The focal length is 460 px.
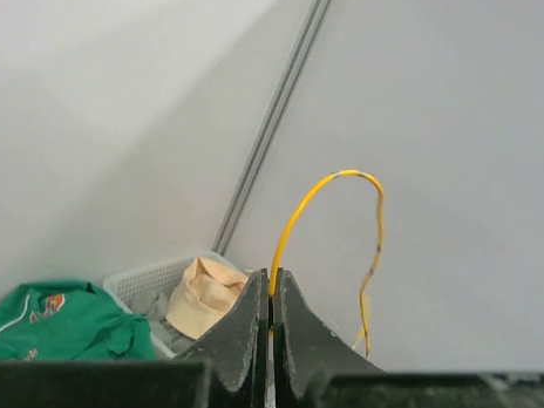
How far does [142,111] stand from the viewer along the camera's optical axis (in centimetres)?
82.3

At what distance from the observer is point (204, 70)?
0.872 m

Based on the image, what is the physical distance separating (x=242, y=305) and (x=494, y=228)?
80.0 centimetres

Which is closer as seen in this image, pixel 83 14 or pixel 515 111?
pixel 83 14

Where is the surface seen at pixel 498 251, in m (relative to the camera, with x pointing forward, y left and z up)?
(0.799, -0.400, -0.084)

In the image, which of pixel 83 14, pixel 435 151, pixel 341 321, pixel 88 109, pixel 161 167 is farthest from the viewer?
pixel 341 321

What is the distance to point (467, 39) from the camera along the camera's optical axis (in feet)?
2.656

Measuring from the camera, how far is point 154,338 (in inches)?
33.57

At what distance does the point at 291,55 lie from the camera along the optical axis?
1024mm

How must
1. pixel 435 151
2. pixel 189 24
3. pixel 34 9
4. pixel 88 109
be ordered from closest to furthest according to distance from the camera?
pixel 34 9
pixel 88 109
pixel 189 24
pixel 435 151

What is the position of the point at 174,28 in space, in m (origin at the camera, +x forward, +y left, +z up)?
(0.778, 0.163, 0.293)

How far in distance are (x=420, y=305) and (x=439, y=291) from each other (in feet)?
0.164

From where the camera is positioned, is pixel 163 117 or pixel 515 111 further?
pixel 163 117

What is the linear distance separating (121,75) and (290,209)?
1.591ft

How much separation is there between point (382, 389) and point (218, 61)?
90.6 cm

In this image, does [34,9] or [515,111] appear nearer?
[34,9]

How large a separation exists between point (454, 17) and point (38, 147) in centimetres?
73.7

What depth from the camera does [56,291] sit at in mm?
848

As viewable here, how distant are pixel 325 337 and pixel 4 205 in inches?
30.57

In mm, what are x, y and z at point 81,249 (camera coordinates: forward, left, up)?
(896, 372, -89)

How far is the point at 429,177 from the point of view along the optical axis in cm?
86.7

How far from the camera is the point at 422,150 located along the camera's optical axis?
872 mm

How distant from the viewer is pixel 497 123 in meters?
0.788
